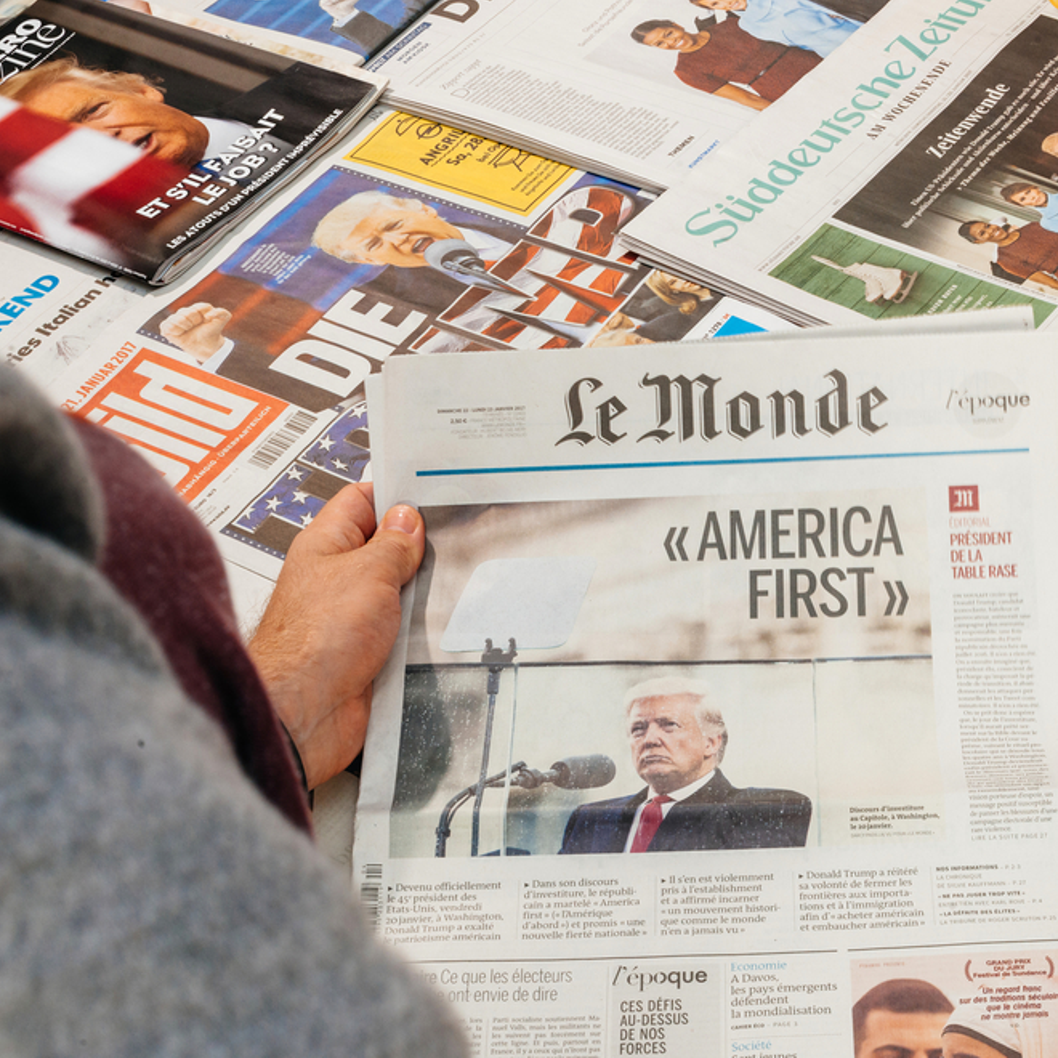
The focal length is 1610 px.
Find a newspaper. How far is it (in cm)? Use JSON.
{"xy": [355, 316], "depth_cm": 99.9}
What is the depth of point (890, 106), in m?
1.103
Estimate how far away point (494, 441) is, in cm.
88.4
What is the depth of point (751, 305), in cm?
100.5
